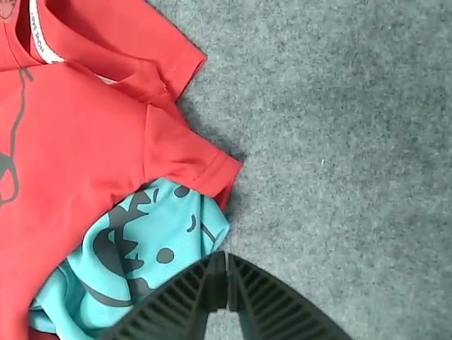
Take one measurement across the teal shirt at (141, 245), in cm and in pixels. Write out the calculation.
Actual size ~ 12.4 cm
Edges: (35, 329), (205, 196)
Size in pixels = sqrt((205 - 35)**2 + (329 - 196)**2) = 216 px
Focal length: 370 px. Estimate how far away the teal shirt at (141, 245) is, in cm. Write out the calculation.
Depth = focal length * actual size / size in pixels = 370 * 12.4 / 216 = 21.2 cm
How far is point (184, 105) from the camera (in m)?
0.248
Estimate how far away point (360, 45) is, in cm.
23.6
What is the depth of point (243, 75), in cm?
24.3
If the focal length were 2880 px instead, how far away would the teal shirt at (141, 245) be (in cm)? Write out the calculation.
Depth = focal length * actual size / size in pixels = 2880 * 12.4 / 216 = 165.3 cm
